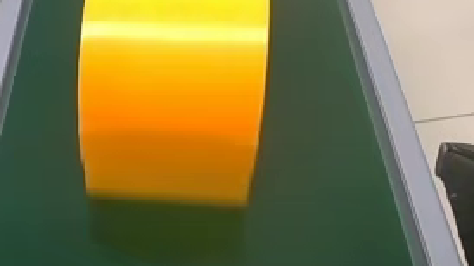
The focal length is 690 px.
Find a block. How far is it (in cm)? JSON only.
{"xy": [173, 38], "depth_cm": 11.4}
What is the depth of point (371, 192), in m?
0.134
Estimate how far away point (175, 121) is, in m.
0.117
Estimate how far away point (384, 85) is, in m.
0.157
